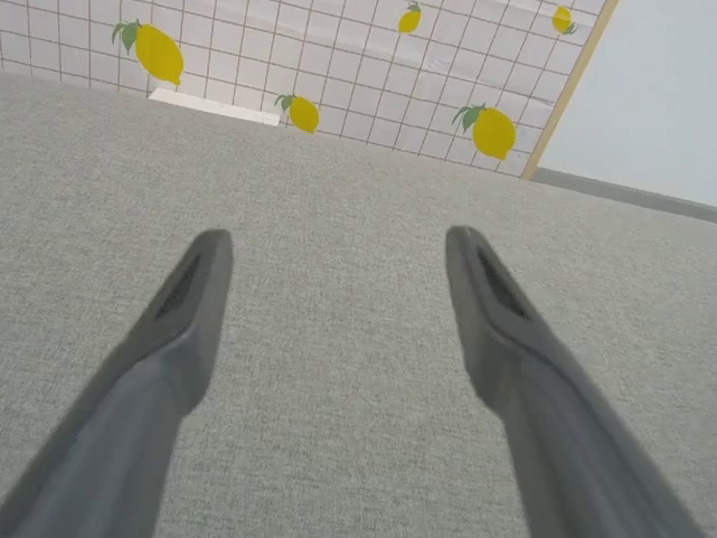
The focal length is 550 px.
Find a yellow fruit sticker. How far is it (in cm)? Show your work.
Pixel: (151, 44)
Edges: (120, 22), (180, 72)
Span in pixels = sqrt((180 - 120)^2 + (72 - 22)^2) = 78 px
Real span ≈ 11.1 cm
Depth = focal length * real span / span in pixels = 550 * 11.1 / 78 = 78.3 cm
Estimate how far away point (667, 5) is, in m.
0.894
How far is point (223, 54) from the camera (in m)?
0.826
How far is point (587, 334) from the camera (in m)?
0.275
